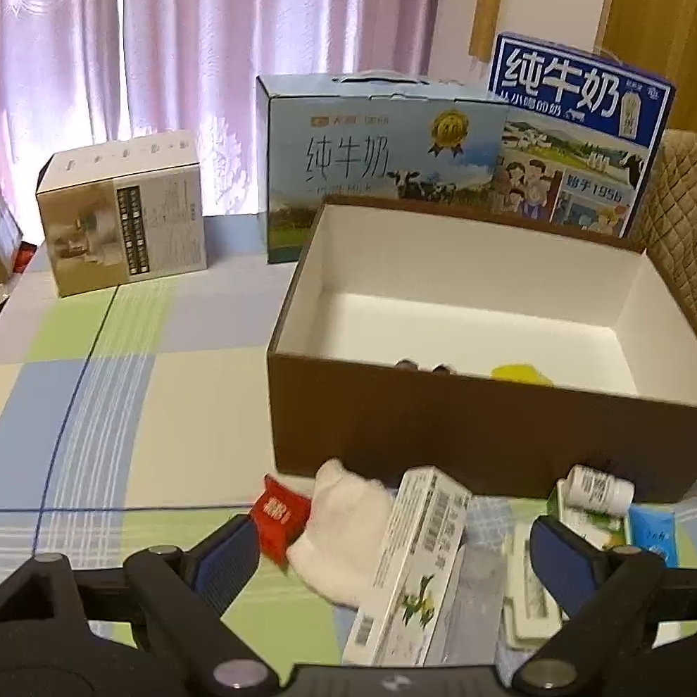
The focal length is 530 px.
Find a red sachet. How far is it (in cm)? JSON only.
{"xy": [278, 515], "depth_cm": 33.5}
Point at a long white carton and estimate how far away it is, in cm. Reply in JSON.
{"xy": [414, 567], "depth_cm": 28.5}
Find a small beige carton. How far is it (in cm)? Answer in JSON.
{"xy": [122, 212], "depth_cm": 46.4}
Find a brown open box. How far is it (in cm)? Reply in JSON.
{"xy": [481, 434], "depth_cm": 34.0}
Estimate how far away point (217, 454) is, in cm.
38.8
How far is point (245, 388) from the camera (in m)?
0.441
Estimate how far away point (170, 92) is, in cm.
115.9
